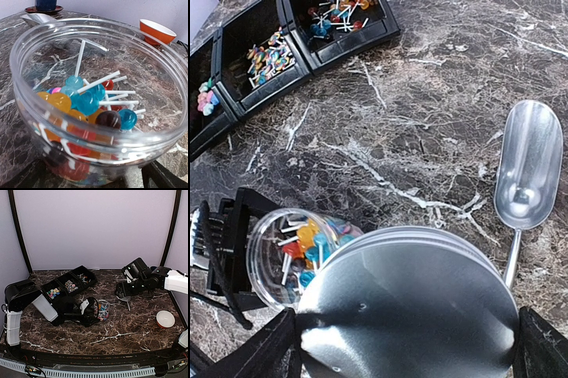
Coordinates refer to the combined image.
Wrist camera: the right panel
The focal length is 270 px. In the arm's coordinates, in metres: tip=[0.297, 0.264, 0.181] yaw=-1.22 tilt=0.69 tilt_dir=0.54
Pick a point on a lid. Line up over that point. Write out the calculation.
Lid: at (405, 303)
Where the gripper would land: (406, 326)
Offset right in the image ≈ 0.001 m
Offset up in the image ≈ 0.012 m
Image right, in the arm's axes = (cos(yaw), sin(yaw)) = (cos(-1.22), sin(-1.22)) = (0.344, -0.939)
Image up, in the arm's axes = (-sin(yaw), cos(yaw)) = (0.939, 0.344)
Move = offset right · image right + offset up · image up = 0.001 · (0.344, -0.939) + 0.012 · (0.939, 0.344) = (0.012, 0.003) m
New position = tip + move = (0.297, 0.264) + (0.012, 0.003) = (0.309, 0.267) m
Length of the move = √(0.012² + 0.003²) = 0.012 m
Lined up before moving (within 0.02 m)? 0.012 < 0.02, so yes
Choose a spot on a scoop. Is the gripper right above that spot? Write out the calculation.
Scoop: at (529, 169)
Where the gripper would land: (406, 326)
Offset right in the image ≈ 0.088 m
Offset up in the image ≈ 0.093 m
Image right, in the arm's axes = (cos(yaw), sin(yaw)) = (cos(-1.22), sin(-1.22)) = (0.344, -0.939)
Image up, in the arm's axes = (-sin(yaw), cos(yaw)) = (0.939, 0.344)
Move = offset right · image right + offset up · image up = 0.088 · (0.344, -0.939) + 0.093 · (0.939, 0.344) = (0.118, -0.051) m
New position = tip + move = (0.297, 0.264) + (0.118, -0.051) = (0.415, 0.213) m
Length of the move = √(0.118² + (-0.051)²) = 0.129 m
Lined up (within 0.02 m)? 0.129 ≥ 0.02, so no
